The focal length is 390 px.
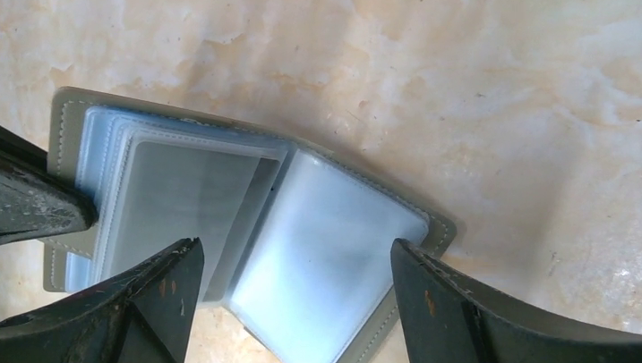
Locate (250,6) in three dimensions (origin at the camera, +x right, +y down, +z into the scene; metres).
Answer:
(-0.035, -0.085, 0.189)

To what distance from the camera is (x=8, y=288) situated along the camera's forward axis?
32.9cm

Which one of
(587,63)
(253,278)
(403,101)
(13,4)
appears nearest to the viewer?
(587,63)

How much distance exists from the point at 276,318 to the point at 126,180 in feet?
0.304

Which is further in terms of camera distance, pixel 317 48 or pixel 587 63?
pixel 317 48

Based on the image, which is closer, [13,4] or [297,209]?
[297,209]

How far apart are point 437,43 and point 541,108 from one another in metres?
0.044

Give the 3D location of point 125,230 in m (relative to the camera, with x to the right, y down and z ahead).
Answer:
(-0.072, 0.018, 0.139)

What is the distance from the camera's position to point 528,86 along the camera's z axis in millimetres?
138

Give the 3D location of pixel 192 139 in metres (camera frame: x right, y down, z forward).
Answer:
(-0.046, -0.015, 0.135)

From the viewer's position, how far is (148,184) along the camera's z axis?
13.4 centimetres

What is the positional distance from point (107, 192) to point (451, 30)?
0.138 meters

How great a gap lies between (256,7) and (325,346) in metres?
0.162

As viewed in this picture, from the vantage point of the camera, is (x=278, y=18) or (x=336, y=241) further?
(x=278, y=18)

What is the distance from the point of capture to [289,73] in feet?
0.596

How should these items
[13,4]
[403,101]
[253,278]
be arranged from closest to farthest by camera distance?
[403,101] → [253,278] → [13,4]

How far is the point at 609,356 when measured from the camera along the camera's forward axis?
45 mm

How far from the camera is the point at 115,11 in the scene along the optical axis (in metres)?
0.235

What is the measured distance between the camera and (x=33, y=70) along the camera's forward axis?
0.284 m

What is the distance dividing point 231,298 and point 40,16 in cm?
25.4

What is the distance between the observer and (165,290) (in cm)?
10.5

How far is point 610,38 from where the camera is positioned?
0.127 metres

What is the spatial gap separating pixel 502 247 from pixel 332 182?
68 mm
